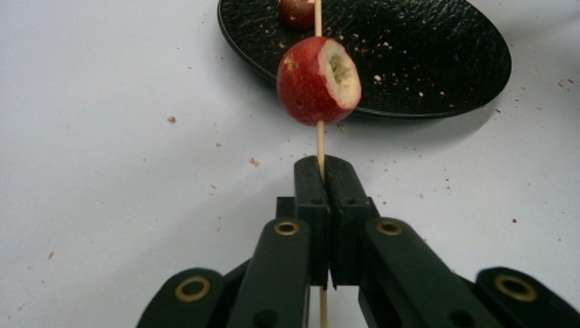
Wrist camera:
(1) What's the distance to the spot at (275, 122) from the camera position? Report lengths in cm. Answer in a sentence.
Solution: The spot at (275, 122) has a depth from the camera of 17.5 cm.
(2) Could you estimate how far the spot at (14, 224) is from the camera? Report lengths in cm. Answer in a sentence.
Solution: The spot at (14, 224) is at a depth of 12.5 cm.
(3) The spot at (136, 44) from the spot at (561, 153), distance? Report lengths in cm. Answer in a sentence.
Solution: The vector from the spot at (136, 44) to the spot at (561, 153) has a length of 28.8 cm.
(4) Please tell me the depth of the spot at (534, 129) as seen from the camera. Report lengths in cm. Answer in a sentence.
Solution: The range from the camera to the spot at (534, 129) is 19.6 cm.
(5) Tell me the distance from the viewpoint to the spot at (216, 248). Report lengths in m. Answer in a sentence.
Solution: Relative to the camera, the spot at (216, 248) sits at a depth of 0.128 m.
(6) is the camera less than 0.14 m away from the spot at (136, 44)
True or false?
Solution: false
